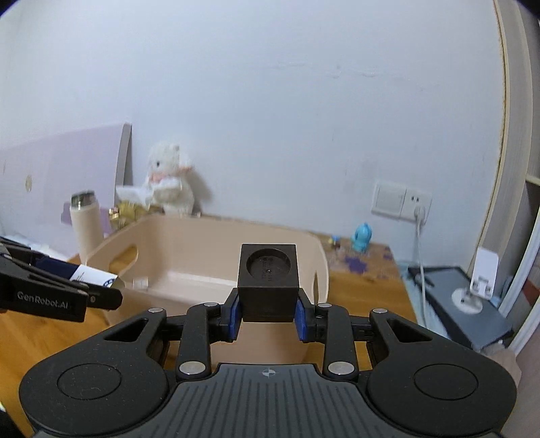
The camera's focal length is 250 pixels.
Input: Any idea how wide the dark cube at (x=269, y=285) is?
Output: roughly 2.9 centimetres
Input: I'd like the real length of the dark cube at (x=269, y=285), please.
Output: About 4.1 centimetres, I think.
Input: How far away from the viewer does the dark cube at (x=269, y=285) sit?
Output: Looks like 11.6 centimetres.
